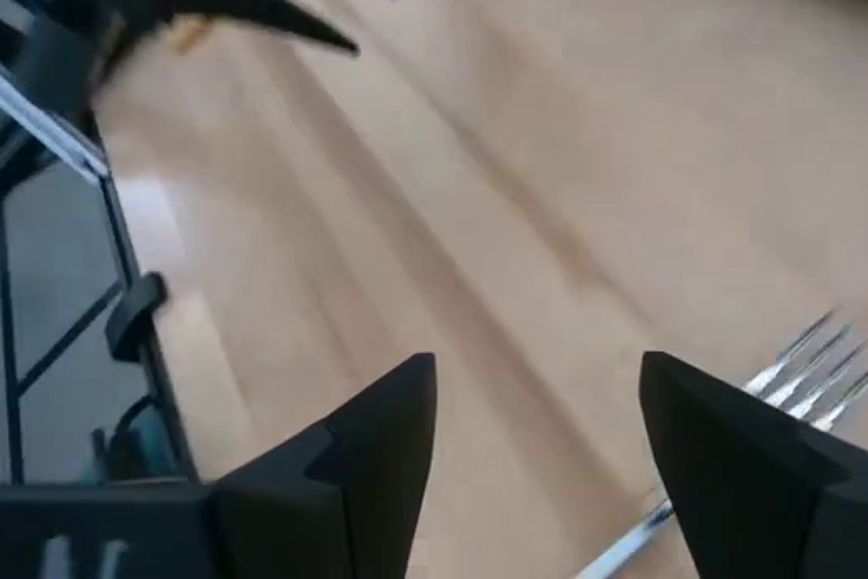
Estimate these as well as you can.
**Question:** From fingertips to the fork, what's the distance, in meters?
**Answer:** 0.115

